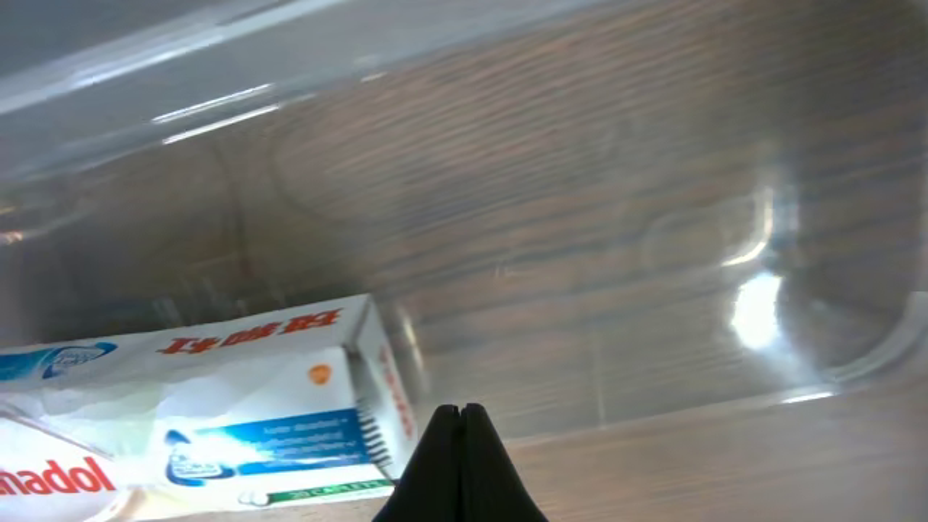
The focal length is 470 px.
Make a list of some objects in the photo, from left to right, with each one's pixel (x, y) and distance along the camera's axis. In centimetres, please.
white toothpaste box: [292, 406], 9.7 cm
clear plastic container: [564, 222], 11.9 cm

